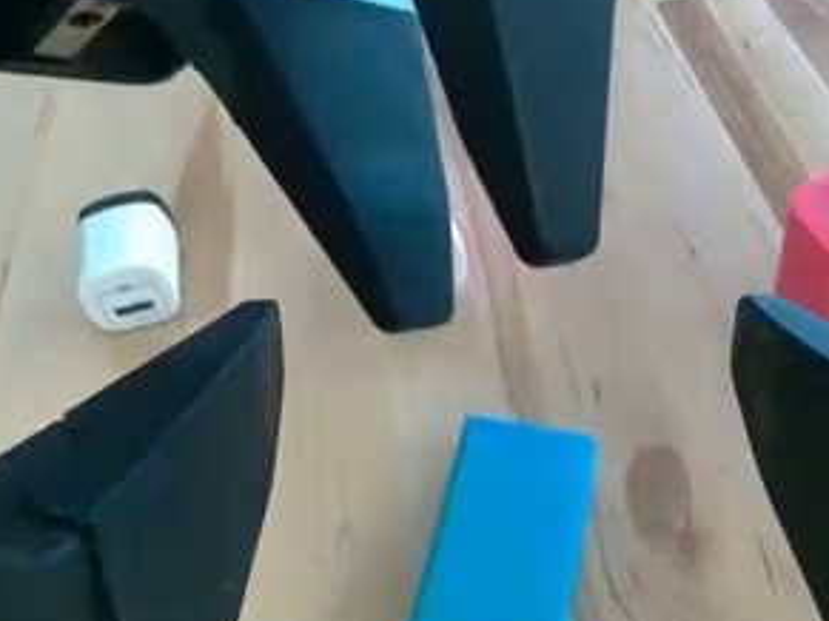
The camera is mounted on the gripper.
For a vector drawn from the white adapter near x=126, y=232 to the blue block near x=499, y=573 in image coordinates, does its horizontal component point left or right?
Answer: right
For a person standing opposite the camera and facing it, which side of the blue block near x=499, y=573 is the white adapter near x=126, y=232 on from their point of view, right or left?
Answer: right
